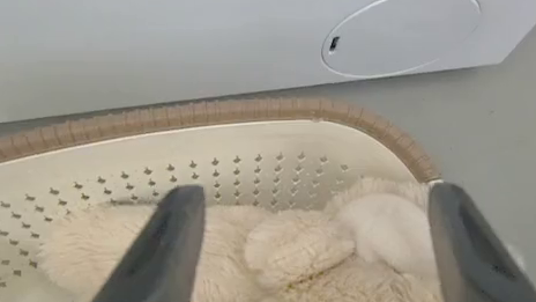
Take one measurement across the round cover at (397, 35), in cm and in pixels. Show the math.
Actual span ≈ 11.5 cm
Edges: (320, 55), (480, 14)
Span in the image = √((480 − 320)² + (55 − 14)²) = 165 px
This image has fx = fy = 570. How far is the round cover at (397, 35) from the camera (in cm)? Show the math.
Distance from the camera = focal length × actual span ÷ span in the image = 570 × 11.5 ÷ 165 = 39.7 cm
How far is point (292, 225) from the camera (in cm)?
28.9
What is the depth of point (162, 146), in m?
0.300
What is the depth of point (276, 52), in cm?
38.8
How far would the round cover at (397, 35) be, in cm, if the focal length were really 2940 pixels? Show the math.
Distance from the camera = focal length × actual span ÷ span in the image = 2940 × 11.5 ÷ 165 = 204.9 cm
